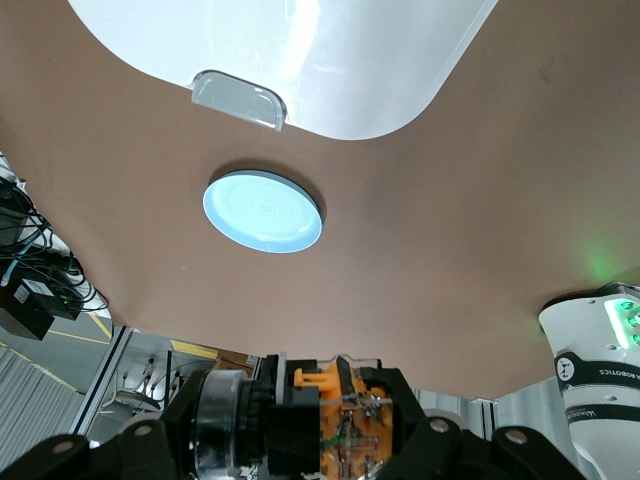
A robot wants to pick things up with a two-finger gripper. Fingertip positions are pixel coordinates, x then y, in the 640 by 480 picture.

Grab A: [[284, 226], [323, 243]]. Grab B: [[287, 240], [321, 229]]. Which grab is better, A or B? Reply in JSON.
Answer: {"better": "A", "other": "too_narrow"}

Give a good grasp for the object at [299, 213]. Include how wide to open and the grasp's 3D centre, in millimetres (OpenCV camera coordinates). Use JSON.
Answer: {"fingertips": [[292, 221], [326, 232]], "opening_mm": 58, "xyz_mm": [-20, -24, 620]}

